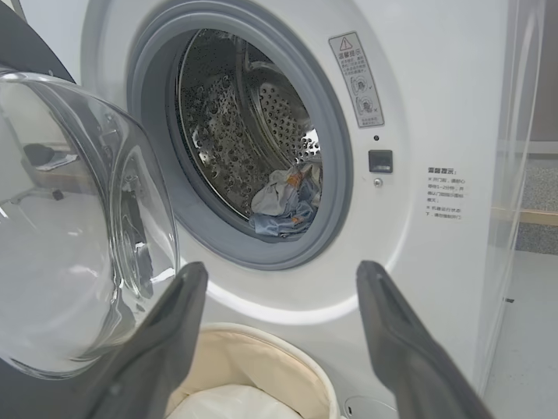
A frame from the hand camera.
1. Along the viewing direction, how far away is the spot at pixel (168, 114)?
55.7 cm
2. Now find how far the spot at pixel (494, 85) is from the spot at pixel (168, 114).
42.8 cm
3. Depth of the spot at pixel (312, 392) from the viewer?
49.6 cm
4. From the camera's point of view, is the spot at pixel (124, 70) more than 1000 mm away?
no
